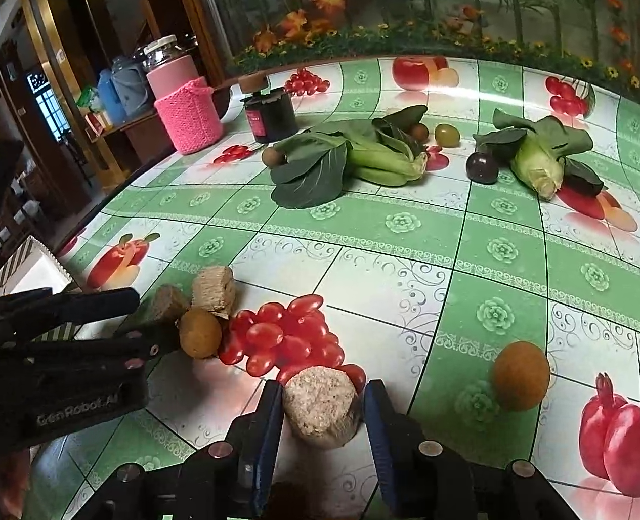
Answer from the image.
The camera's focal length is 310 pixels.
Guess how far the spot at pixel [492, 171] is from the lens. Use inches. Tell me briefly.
In this image, the depth of the spot at pixel [492, 171] is roughly 8.5in.
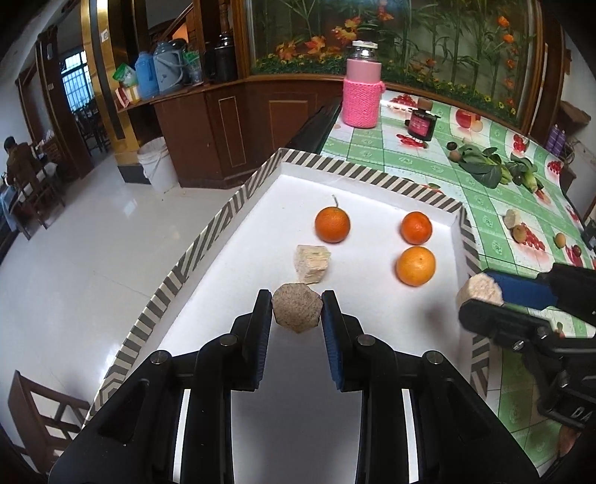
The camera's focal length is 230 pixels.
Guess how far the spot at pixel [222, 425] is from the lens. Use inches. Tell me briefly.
In this image, the depth of the spot at pixel [222, 425] is roughly 1.7in.
